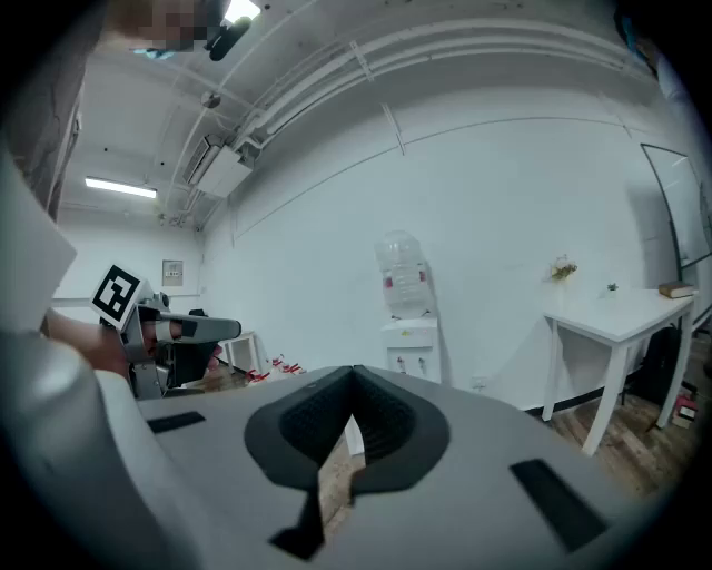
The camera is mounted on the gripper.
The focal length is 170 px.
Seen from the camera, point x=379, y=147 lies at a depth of 1.22 m.
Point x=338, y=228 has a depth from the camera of 1.40 m.
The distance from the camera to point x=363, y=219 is 1.29 m.
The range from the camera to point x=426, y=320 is 0.88 m.
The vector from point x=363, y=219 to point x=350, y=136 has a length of 0.96 m.
